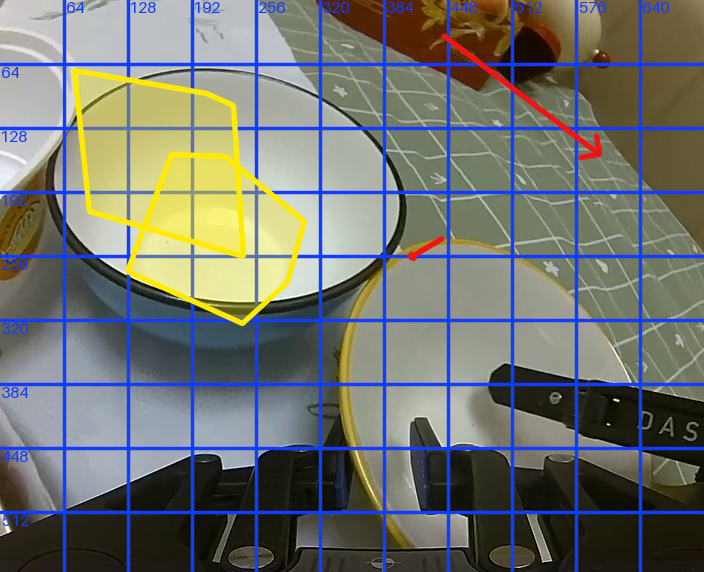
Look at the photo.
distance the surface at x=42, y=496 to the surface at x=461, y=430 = 173mm
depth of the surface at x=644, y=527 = 55mm
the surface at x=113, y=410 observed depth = 153mm
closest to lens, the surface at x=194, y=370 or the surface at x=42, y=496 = the surface at x=42, y=496
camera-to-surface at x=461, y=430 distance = 186mm
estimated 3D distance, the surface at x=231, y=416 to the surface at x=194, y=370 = 25mm
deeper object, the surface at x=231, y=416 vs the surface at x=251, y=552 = the surface at x=231, y=416
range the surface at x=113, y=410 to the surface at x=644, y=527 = 175mm
